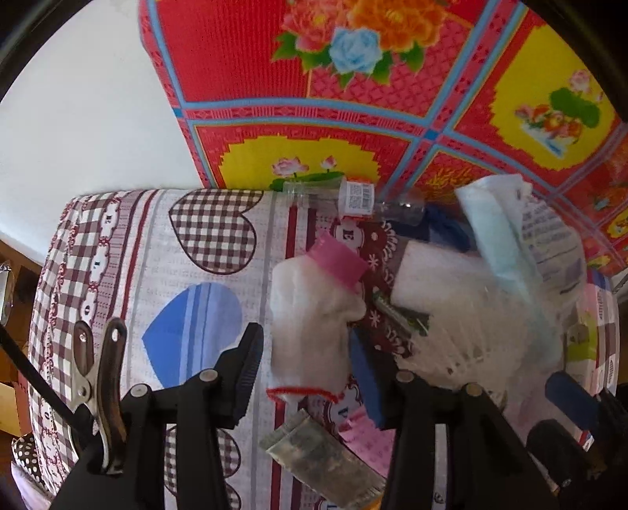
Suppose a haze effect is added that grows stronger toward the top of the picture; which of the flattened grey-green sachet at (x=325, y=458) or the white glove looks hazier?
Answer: the white glove
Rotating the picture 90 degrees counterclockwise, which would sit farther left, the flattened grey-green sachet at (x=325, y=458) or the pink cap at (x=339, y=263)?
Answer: the pink cap
